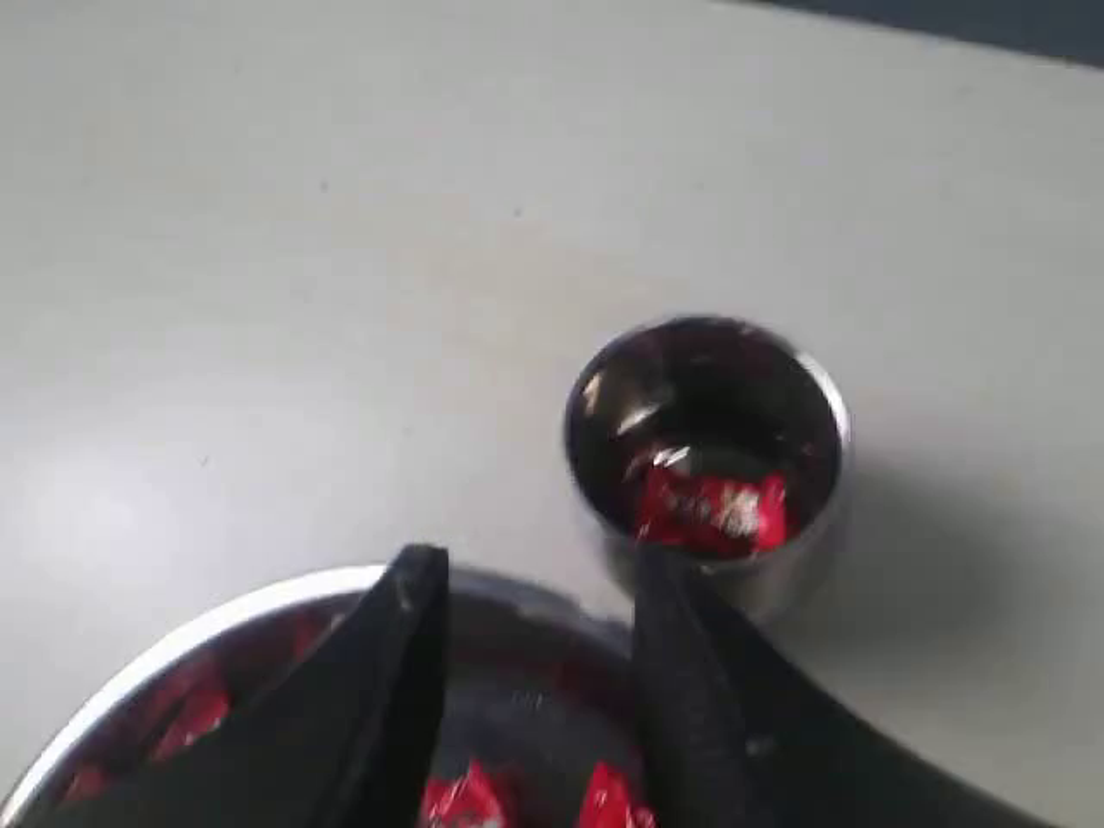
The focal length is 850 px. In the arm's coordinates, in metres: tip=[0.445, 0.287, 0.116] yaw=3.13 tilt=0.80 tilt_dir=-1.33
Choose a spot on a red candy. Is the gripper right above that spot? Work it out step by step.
Red candy: pixel (711, 511)
Going straight down, the gripper lands at: (655, 680)
Gap right in the picture ≈ 0.021 m
Gap up in the picture ≈ 0.040 m
Picture right, in the arm's axes = (cos(yaw), sin(yaw)) = (cos(3.13), sin(3.13)) = (-1.000, 0.012)
Picture up, in the arm's axes = (-sin(yaw), cos(yaw)) = (-0.012, -1.000)
Move = gap right · picture right + gap up · picture up = 0.021 · (-1.000, 0.012) + 0.040 · (-0.012, -1.000) = (-0.021, -0.040) m
Goal = tip + move = (0.445, 0.287) + (-0.021, -0.040) = (0.424, 0.247) m
Length of the move = √((-0.021)² + (-0.040)²) = 0.045 m
Lined up (within 0.02 m)? 0.045 ≥ 0.02, so no
